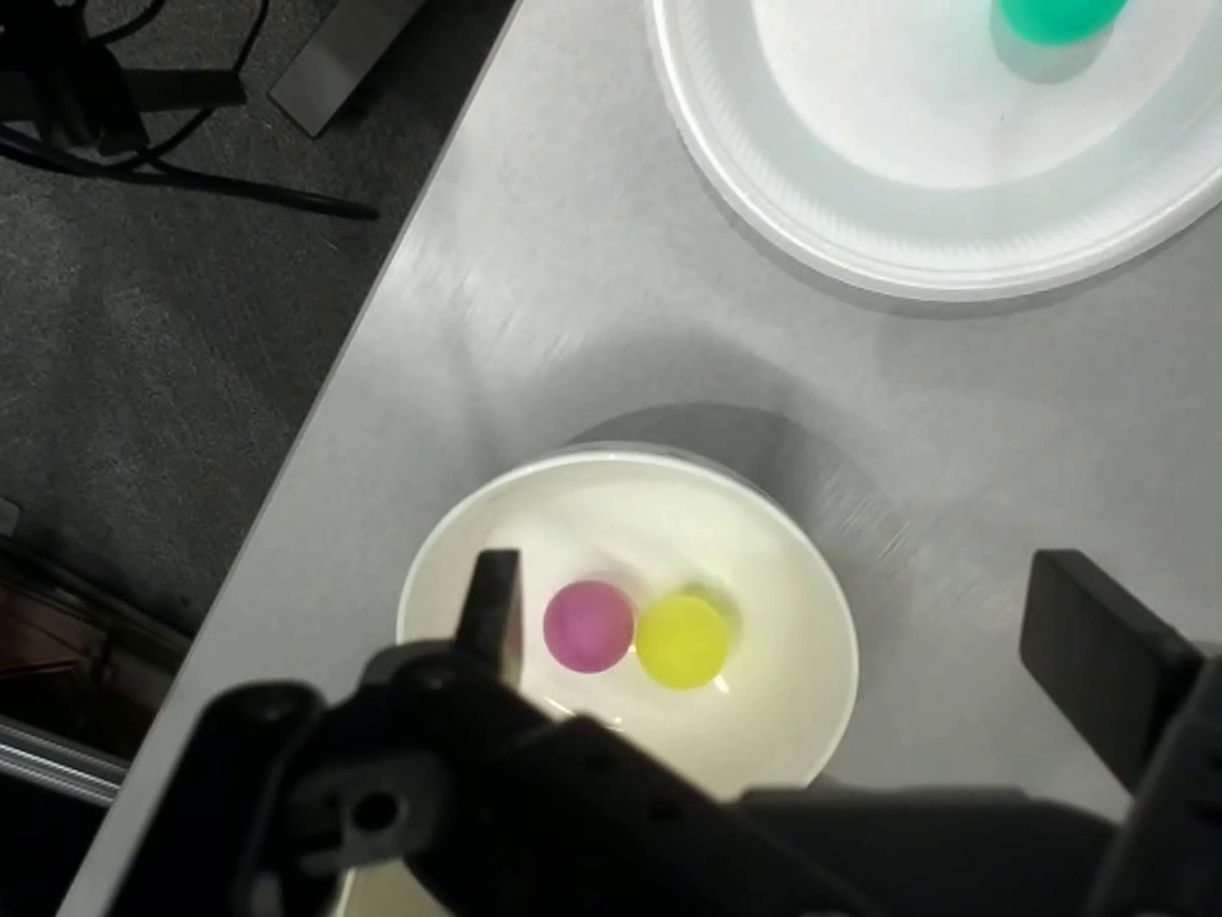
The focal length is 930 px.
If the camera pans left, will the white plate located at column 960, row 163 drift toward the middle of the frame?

no

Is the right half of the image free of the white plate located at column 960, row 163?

no

